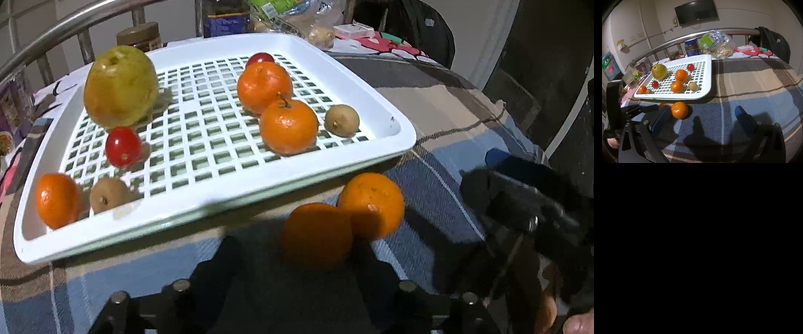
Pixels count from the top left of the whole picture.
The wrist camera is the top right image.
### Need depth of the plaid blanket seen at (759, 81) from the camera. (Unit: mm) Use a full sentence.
The depth of the plaid blanket seen at (759, 81) is 190 millimeters.

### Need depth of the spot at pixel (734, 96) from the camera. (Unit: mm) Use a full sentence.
The depth of the spot at pixel (734, 96) is 178 millimeters.

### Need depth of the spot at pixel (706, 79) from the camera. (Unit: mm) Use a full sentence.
The depth of the spot at pixel (706, 79) is 200 millimeters.

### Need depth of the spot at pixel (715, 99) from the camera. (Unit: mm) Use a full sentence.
The depth of the spot at pixel (715, 99) is 187 millimeters.

